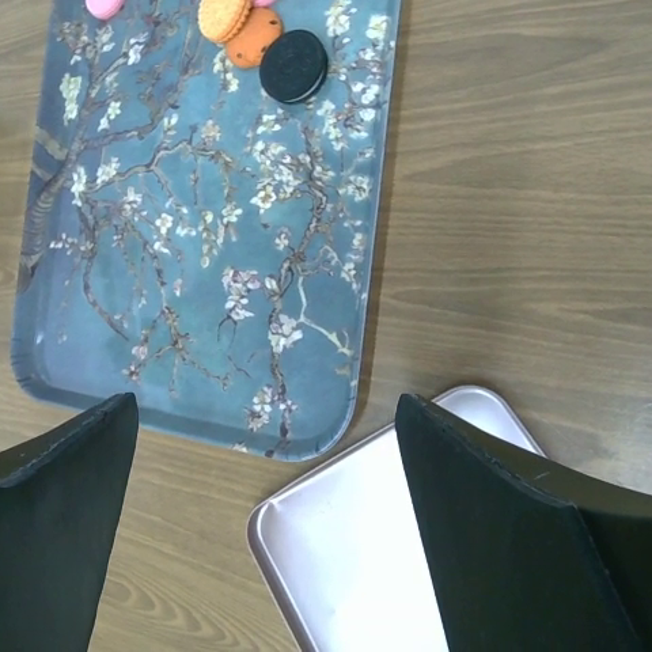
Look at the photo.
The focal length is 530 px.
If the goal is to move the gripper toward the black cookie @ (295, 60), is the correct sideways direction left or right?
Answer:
right
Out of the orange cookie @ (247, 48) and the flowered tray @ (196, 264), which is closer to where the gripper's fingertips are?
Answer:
the flowered tray
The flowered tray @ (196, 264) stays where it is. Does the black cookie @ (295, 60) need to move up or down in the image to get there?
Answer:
down
